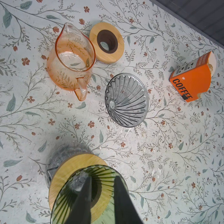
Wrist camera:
How much does the wrist need to advance for the fingertips to be even with the green ribbed dripper near <63, 197> in centimetres?
approximately 3.4 cm
Gripper pointing at the green ribbed dripper near <63, 197> with under 5 cm of offset from its axis?
no
